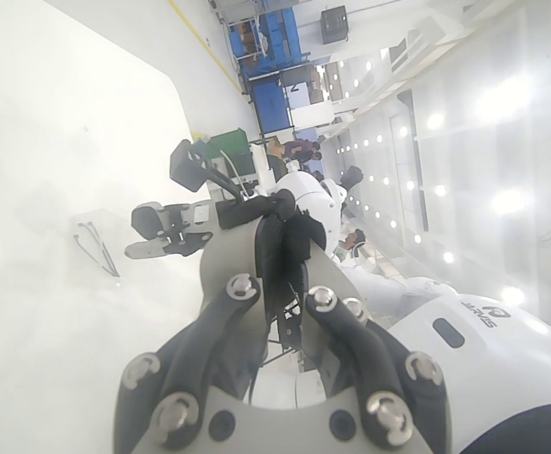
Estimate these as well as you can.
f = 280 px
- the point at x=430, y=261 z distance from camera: 5.73 metres
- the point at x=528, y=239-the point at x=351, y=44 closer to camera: the point at x=528, y=239
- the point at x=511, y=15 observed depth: 3.66 metres
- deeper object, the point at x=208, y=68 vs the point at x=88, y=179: the point at x=208, y=68
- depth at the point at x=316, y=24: 4.53 metres
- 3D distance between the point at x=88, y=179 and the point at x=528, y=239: 5.41 metres
